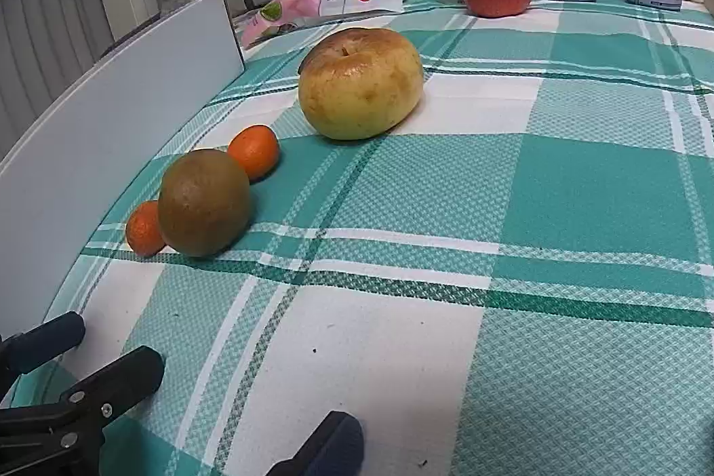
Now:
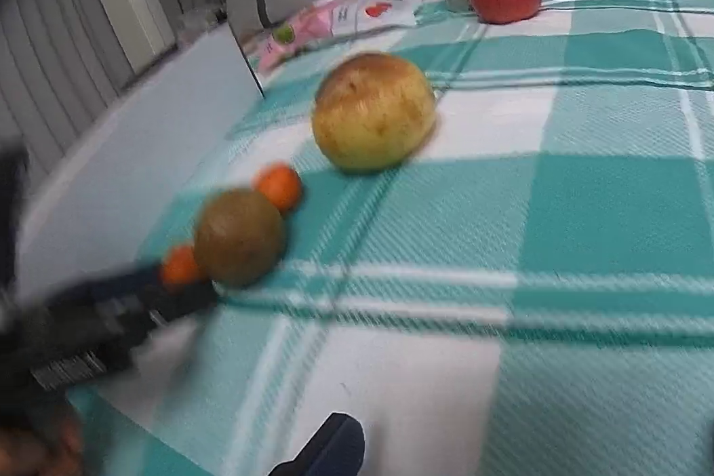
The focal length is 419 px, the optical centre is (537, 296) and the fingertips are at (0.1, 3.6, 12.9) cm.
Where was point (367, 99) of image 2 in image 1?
[359, 66]
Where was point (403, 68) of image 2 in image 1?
[396, 41]
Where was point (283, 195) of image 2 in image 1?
[260, 159]
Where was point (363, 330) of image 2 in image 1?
[335, 292]
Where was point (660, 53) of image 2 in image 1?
[644, 57]
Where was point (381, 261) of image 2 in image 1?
[359, 225]
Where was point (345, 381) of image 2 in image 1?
[314, 343]
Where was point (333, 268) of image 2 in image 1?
[307, 230]
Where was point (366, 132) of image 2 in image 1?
[355, 99]
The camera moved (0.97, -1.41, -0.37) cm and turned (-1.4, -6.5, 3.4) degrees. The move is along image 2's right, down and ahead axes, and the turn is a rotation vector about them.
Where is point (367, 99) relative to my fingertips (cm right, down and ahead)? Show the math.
In image 1: (359, 66)
Lens distortion: too large to triangulate
Depth ~ 17.4 cm
Right of the camera ~ -8.2 cm
Down from the camera ~ -9.5 cm
Offset = (right, down, depth) - fingertips = (-8.2, -9.5, 17.4) - (0.1, 3.6, 12.9) = (-8.3, -13.1, 4.5) cm
Between the fingers? no
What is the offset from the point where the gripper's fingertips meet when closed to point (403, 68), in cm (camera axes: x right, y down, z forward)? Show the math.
In image 1: (396, 41)
Lens distortion: too large to triangulate
Depth ~ 18.5 cm
Right of the camera ~ -7.0 cm
Down from the camera ~ -11.7 cm
Offset = (right, down, depth) - fingertips = (-7.0, -11.7, 18.5) - (0.1, 3.6, 12.9) = (-7.1, -15.3, 5.6) cm
Between the fingers? no
